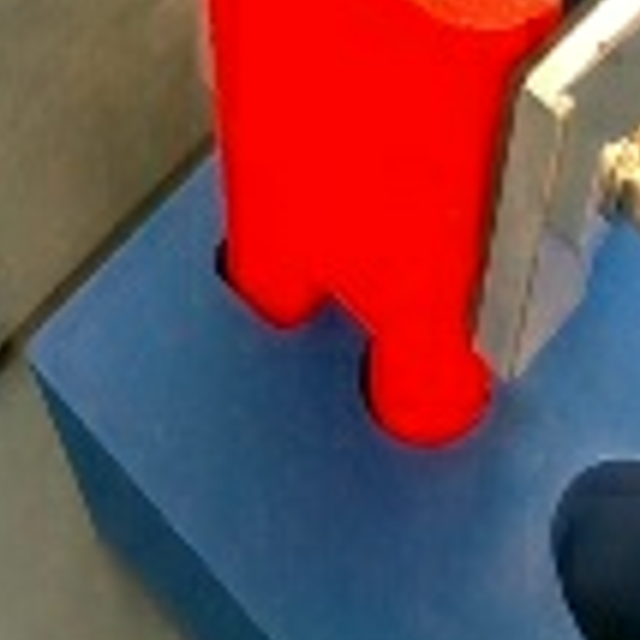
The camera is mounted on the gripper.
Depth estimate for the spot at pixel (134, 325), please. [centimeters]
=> 18 centimeters
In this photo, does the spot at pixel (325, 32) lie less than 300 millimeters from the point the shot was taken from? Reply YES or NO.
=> YES
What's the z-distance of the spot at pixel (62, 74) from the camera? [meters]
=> 0.24 meters
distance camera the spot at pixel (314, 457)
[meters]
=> 0.16 meters
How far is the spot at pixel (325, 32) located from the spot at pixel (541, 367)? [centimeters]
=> 7 centimeters
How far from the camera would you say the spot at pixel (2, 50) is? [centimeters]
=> 23 centimeters
